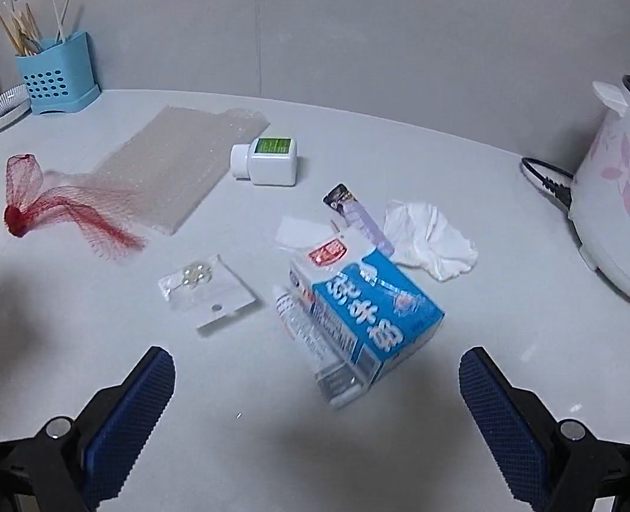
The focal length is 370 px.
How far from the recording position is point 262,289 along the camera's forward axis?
30.6 cm

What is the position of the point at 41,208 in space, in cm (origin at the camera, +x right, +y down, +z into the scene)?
(-31.1, -5.3, 32.8)

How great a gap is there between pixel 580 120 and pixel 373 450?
0.489 m

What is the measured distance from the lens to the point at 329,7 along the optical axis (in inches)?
15.05

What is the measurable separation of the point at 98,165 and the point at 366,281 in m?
0.377

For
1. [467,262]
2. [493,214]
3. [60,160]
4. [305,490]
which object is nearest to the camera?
[305,490]

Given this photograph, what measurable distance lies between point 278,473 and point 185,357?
0.113m

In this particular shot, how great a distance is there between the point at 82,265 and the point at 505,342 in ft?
1.321

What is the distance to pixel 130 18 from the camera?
43.4 cm

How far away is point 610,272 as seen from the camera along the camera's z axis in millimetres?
304

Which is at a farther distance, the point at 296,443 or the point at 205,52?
the point at 205,52

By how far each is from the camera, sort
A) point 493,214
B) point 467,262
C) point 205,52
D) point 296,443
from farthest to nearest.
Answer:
point 205,52, point 493,214, point 467,262, point 296,443

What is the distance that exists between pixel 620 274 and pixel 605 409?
0.147 m

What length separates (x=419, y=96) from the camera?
1.468 feet

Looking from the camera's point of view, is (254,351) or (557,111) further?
(557,111)

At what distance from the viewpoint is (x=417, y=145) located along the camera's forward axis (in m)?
0.452

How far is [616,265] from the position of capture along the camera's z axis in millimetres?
292

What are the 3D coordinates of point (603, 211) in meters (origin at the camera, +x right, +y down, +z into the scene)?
(0.305, -0.047, 0.295)

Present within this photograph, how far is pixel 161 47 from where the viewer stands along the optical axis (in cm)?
47.1

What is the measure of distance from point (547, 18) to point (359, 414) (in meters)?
0.475

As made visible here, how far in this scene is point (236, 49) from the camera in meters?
0.457

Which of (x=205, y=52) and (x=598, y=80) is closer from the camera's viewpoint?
(x=598, y=80)

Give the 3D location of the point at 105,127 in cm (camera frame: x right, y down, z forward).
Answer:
(-32.0, -19.5, 46.7)
